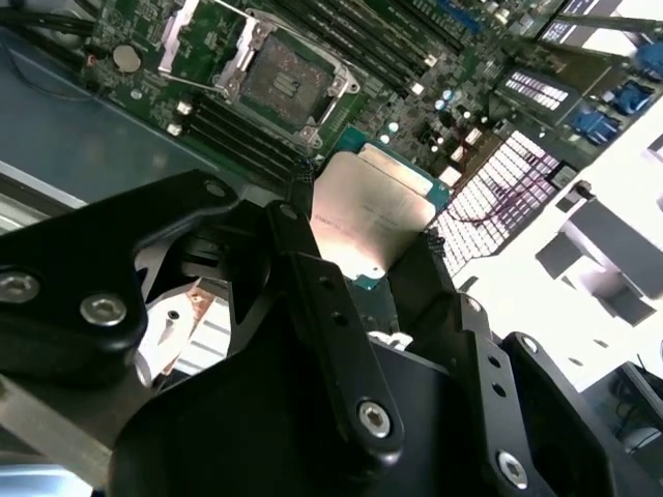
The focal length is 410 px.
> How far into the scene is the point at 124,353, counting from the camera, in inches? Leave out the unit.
2.4
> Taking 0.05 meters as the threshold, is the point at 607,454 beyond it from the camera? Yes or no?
yes
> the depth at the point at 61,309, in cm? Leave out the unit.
6.0
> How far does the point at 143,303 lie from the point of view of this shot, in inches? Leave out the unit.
2.7
